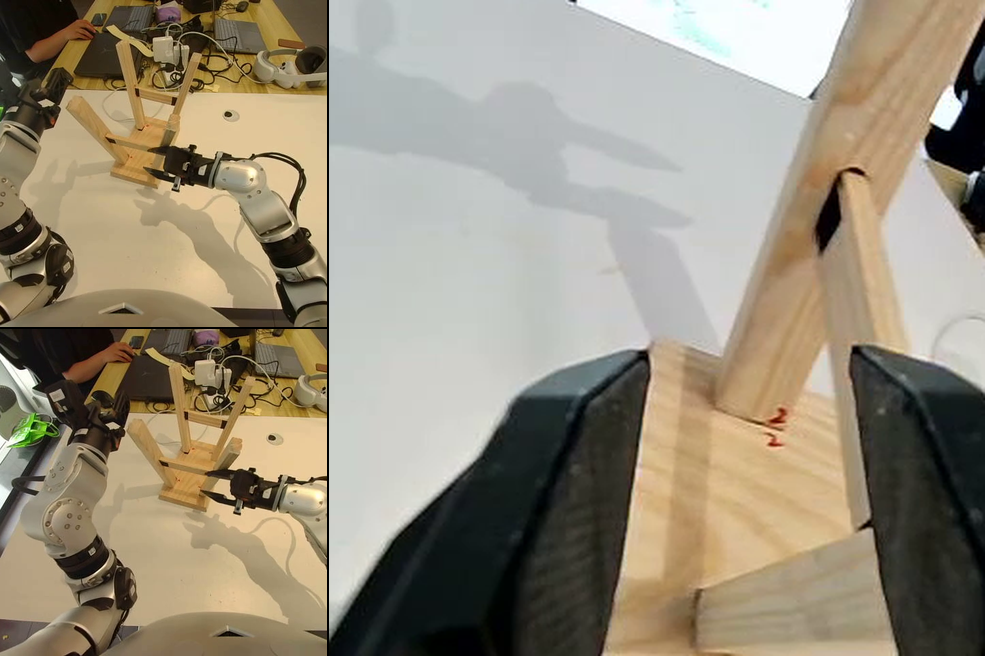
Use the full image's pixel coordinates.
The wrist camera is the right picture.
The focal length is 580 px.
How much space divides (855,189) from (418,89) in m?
0.285

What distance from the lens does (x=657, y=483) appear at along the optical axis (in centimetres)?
23.0

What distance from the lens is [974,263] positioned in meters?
0.507

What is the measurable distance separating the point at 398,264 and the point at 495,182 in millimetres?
81

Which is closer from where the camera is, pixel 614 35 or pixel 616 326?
pixel 616 326

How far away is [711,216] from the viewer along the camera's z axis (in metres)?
0.393

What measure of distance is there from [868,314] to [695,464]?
12.2cm

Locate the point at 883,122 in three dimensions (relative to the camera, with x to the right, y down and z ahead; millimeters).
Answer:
(71, -65, 175)

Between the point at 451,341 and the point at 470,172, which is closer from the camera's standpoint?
the point at 451,341

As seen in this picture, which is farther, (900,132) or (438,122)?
(438,122)

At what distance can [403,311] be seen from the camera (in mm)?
266

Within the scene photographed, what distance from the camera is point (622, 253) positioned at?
339 mm

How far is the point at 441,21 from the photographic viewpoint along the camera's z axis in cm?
41.4

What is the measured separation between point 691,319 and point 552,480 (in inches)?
10.30

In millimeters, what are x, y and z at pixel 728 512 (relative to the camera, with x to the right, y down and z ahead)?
(28, 73, 230)

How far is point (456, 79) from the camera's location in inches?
14.99

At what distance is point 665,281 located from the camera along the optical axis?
13.22 inches
